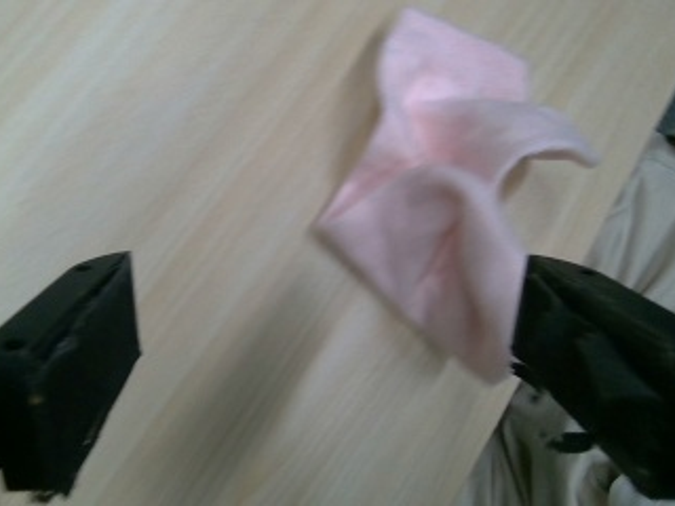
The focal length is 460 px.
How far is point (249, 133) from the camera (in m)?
0.17
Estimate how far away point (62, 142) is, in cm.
15.9
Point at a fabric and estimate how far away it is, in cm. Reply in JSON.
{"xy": [661, 249], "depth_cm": 24.7}
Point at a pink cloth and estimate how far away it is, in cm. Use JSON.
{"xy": [414, 222], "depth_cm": 17.1}
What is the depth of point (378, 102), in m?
0.18
